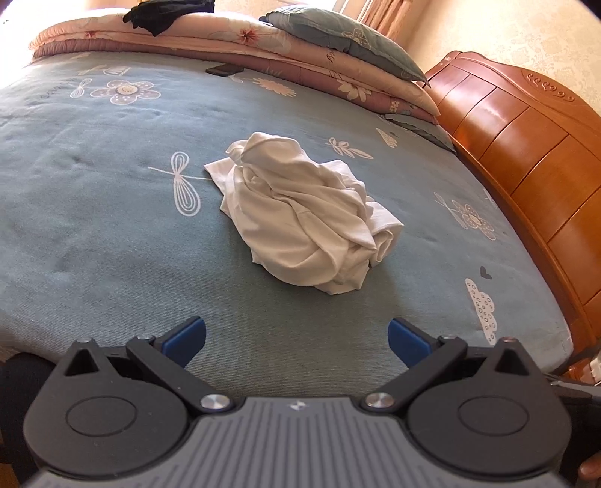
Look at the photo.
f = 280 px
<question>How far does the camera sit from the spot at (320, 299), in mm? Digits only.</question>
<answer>300</answer>
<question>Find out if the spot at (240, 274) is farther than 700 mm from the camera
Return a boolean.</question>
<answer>false</answer>
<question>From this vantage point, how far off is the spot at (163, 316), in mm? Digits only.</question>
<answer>225</answer>
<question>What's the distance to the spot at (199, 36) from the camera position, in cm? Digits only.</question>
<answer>75.2</answer>
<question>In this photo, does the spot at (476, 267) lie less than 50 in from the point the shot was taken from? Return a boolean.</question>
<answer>true</answer>
